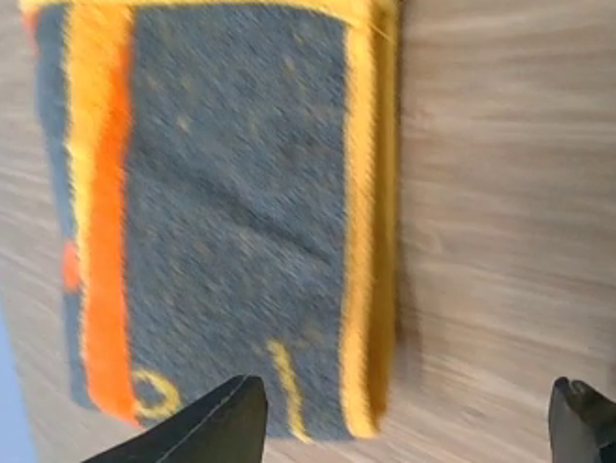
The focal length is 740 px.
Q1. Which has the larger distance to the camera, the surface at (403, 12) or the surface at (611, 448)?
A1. The surface at (403, 12)

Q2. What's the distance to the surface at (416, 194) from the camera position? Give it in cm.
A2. Roughly 18.0 centimeters

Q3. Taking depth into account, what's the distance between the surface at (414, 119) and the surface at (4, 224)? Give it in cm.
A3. Roughly 43.8 centimeters

